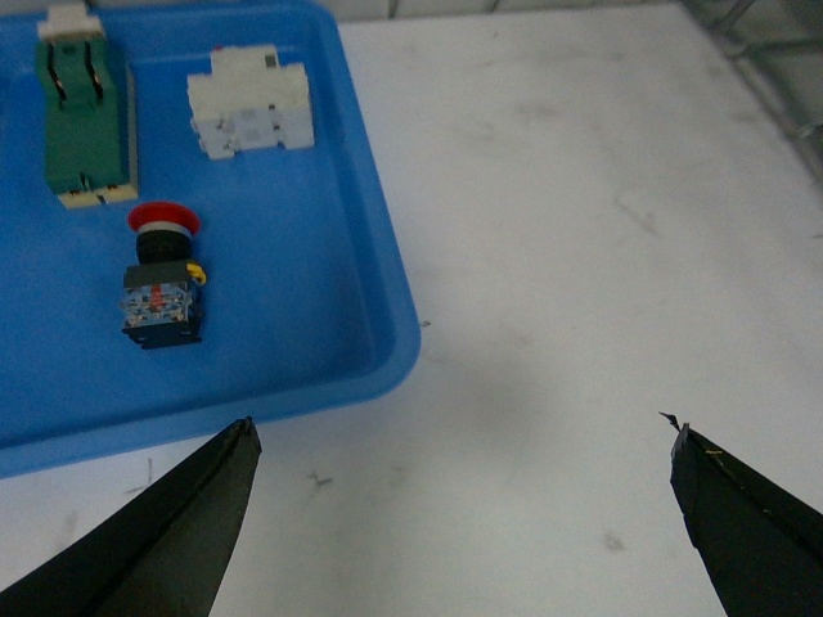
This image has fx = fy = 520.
If you swept your eyes down from the top edge of the picture, which of the white blocky component or the button at (x=161, y=277) would you come to first?
The white blocky component

Looking through the camera, which side of the white blocky component does the green terminal block at (x=89, y=122) not sit on, right or left?
Right

To increase the gap between the white blocky component and the green terminal block at (x=89, y=122) by moving only the white blocky component, do I sweep it right or left in the image?
Right

